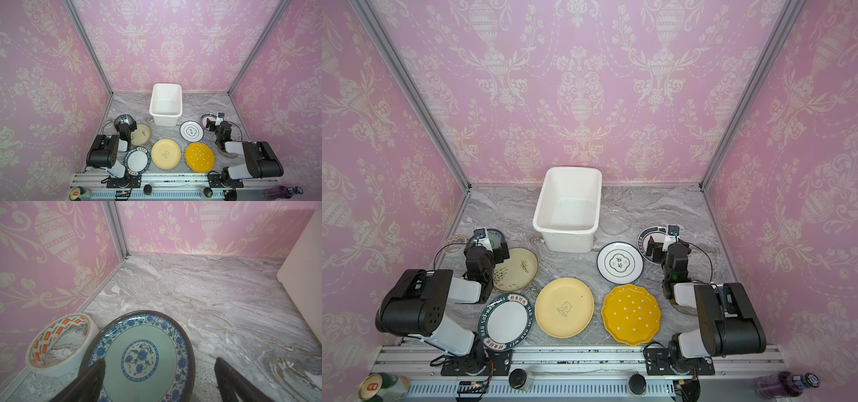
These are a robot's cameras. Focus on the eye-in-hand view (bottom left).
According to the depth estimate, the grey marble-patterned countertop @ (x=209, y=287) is 26.5 centimetres from the camera.
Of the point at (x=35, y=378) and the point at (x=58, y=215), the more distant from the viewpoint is the point at (x=58, y=215).
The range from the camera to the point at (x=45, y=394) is 14.6 centimetres.
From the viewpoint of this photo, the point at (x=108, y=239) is 39.7 centimetres away.
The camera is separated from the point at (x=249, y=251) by 37.0 centimetres.
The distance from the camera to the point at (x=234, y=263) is 33.0 centimetres.
